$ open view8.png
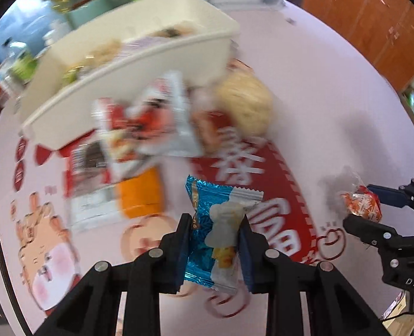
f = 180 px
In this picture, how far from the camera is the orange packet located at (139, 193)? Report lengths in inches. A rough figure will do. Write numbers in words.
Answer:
Six inches
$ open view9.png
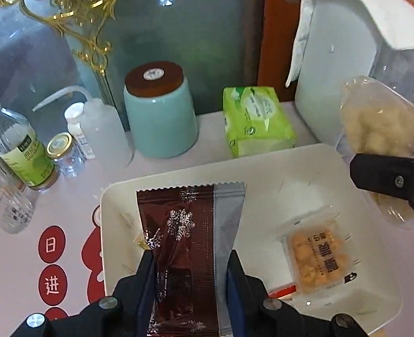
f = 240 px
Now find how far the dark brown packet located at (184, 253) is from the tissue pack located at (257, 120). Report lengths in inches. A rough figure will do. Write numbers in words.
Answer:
Twelve inches
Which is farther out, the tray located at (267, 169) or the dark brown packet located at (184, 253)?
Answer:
The tray
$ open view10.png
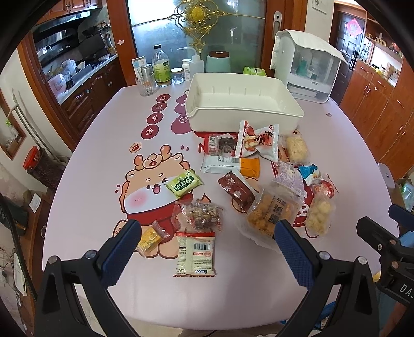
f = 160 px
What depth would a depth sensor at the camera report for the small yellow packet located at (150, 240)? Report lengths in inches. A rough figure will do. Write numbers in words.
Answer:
Ten inches
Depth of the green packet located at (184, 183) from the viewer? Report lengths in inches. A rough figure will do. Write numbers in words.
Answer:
Thirteen inches
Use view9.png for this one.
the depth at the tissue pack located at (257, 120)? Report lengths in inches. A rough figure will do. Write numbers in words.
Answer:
Fourteen inches
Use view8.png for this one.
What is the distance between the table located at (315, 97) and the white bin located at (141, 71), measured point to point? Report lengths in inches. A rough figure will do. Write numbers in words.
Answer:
Nine inches
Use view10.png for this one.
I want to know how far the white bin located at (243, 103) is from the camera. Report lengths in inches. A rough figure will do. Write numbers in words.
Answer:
Twenty inches
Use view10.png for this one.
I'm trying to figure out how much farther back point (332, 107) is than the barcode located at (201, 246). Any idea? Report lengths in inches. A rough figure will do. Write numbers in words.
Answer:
Eleven inches
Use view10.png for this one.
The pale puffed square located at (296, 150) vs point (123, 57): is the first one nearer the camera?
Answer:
Yep
